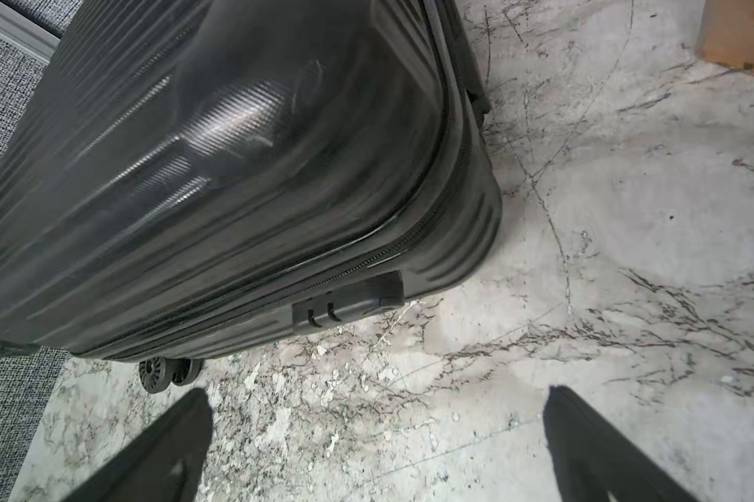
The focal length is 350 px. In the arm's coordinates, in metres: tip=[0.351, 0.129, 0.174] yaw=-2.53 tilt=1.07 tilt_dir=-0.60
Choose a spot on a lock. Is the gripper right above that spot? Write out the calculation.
Lock: at (325, 312)
Going straight down, the gripper lands at: (524, 416)
Offset right in the picture ≈ -0.096 m
Offset up in the picture ≈ 0.054 m
Picture right, in the arm's axes = (cos(yaw), sin(yaw)) = (cos(-2.53), sin(-2.53)) = (-0.819, -0.574)
Picture up, in the arm's axes = (-sin(yaw), cos(yaw)) = (0.574, -0.819)
Move = offset right * picture right + offset up * picture up = -0.096 * (-0.819, -0.574) + 0.054 * (0.574, -0.819) = (0.110, 0.011) m
New position = tip + move = (0.351, 0.129) + (0.110, 0.011) = (0.461, 0.140) m
Distance to move = sqrt(0.110^2 + 0.011^2) = 0.111 m
Lined up (within 0.02 m)? 0.111 >= 0.02, so no
